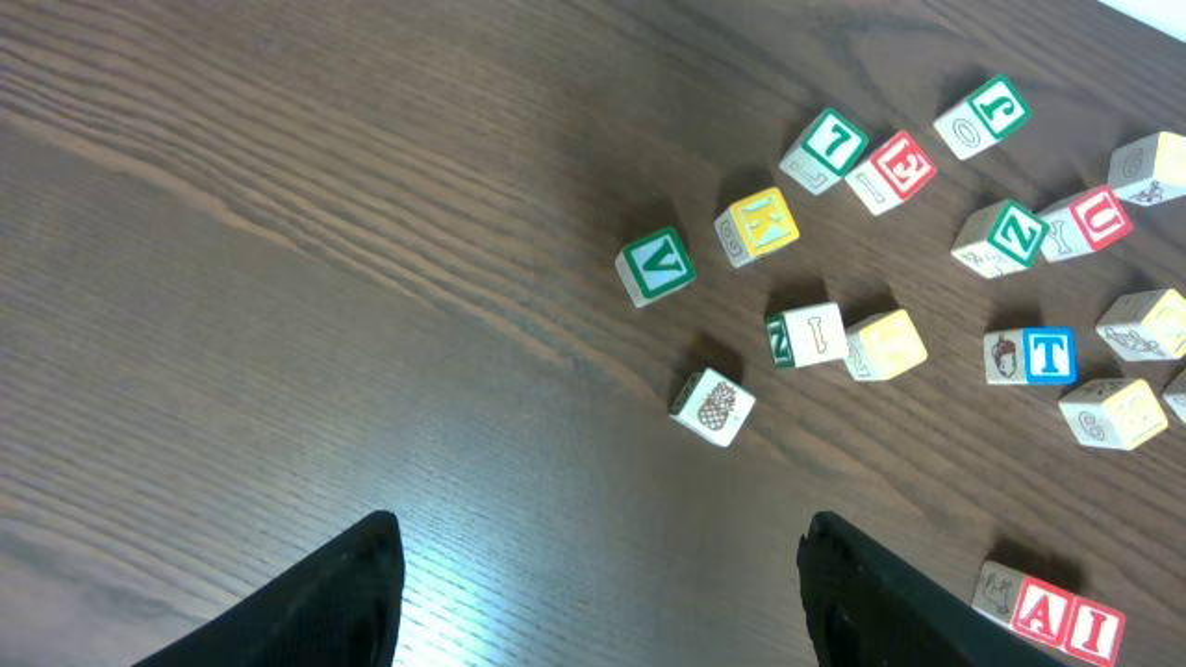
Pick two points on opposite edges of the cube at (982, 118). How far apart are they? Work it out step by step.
True size: about 3.0 cm
Opposite edges: (968, 97), (999, 141)
Apparent size = sqrt((999 - 968)^2 + (141 - 97)^2) = 54 px
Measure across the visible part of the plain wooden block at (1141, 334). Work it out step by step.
True size: about 3.9 cm
Opposite edges: (1141, 293), (1141, 360)
Apparent size = 360 - 293 = 67 px
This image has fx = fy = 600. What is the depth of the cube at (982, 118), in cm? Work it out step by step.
Depth = focal length * true size / apparent size = 600 * 3.0 / 54 = 33.3 cm
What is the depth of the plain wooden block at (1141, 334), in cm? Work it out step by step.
Depth = focal length * true size / apparent size = 600 * 3.9 / 67 = 34.9 cm
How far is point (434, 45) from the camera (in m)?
0.339
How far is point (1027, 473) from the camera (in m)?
0.349
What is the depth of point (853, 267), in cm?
35.0
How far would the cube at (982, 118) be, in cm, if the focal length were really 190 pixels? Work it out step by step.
Depth = focal length * true size / apparent size = 190 * 3.0 / 54 = 10.6 cm
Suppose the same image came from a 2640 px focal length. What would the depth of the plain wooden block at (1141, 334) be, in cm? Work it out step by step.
Depth = focal length * true size / apparent size = 2640 * 3.9 / 67 = 153.7 cm
